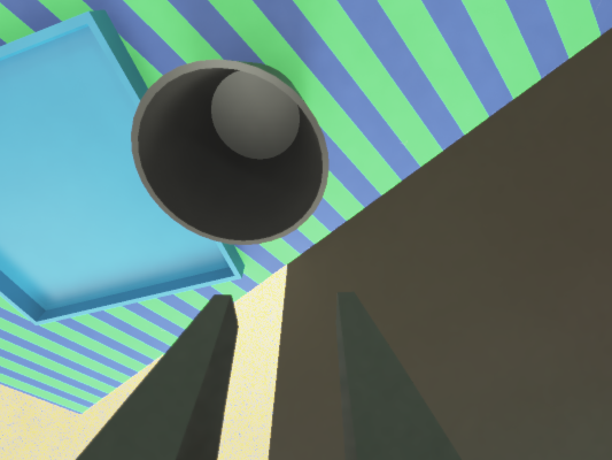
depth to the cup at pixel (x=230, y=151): 0.24 m
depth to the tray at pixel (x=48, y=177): 0.26 m
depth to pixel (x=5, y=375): 0.41 m
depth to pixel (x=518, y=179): 0.64 m
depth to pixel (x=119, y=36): 0.21 m
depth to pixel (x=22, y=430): 2.01 m
